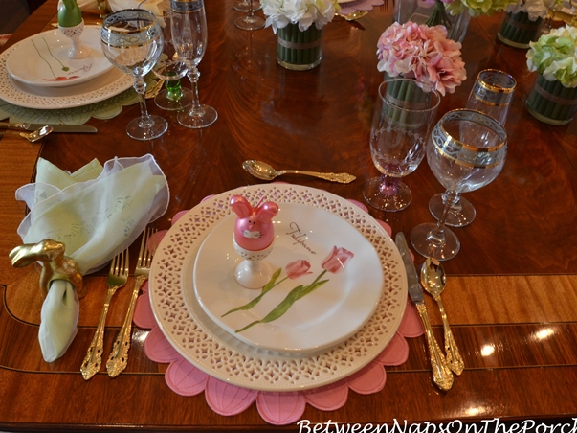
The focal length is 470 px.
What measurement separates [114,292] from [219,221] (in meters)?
0.17

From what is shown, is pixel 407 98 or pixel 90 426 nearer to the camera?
pixel 90 426

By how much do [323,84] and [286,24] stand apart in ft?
0.48

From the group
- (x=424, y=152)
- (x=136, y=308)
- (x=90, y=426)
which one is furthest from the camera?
(x=424, y=152)

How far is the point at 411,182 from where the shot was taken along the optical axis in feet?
2.67

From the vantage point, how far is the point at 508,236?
2.40ft

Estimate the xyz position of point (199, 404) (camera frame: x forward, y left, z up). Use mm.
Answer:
(519, 98, -207)

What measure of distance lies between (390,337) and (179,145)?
517 mm

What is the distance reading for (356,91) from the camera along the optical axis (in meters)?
1.01

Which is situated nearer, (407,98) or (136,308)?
(136,308)

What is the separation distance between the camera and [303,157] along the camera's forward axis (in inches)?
33.2

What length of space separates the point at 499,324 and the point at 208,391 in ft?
1.24

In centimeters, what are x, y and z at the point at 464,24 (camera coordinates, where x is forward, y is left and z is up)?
(105, -40, 43)

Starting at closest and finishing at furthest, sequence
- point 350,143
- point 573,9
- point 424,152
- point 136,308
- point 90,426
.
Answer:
point 90,426, point 136,308, point 424,152, point 350,143, point 573,9

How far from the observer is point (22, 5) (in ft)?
8.91

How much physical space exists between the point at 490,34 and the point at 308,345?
1.07 m

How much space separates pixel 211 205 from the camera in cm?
71

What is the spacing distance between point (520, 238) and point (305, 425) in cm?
45

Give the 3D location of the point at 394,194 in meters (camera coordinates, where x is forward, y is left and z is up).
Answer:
(0.78, -0.18, 0.04)

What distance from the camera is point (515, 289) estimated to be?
2.14 ft

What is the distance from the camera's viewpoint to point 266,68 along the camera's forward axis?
1.06 meters

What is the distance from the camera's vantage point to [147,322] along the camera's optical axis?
58 centimetres
